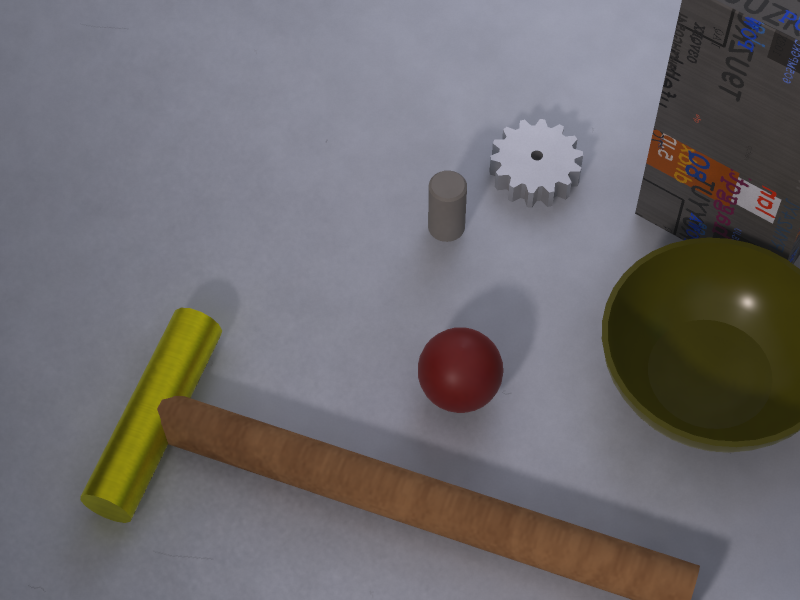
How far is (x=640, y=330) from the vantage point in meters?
0.789

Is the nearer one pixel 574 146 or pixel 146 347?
pixel 146 347

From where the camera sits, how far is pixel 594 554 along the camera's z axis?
712 mm

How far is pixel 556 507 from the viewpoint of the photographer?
751 millimetres

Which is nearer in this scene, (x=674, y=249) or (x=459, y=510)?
(x=459, y=510)

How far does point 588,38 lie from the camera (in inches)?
35.63

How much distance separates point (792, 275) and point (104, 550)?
367 millimetres

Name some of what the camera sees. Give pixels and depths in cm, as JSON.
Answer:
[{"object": "hammer", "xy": [349, 478], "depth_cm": 73.3}, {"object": "cylinder", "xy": [447, 205], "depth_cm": 80.1}]

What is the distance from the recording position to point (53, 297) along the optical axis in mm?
815

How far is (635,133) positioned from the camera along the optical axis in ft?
2.850

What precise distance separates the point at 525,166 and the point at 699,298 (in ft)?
0.395

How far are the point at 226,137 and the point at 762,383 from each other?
1.067ft

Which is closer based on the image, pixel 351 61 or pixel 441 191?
pixel 441 191

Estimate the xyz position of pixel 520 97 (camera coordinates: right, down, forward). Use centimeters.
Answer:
(6.9, -11.6, 88.3)

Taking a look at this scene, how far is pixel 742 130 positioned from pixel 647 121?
142 millimetres

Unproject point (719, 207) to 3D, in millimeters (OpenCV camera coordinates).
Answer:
(164, -48, 789)

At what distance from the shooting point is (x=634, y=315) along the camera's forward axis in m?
0.787

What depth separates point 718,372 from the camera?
78.5 centimetres
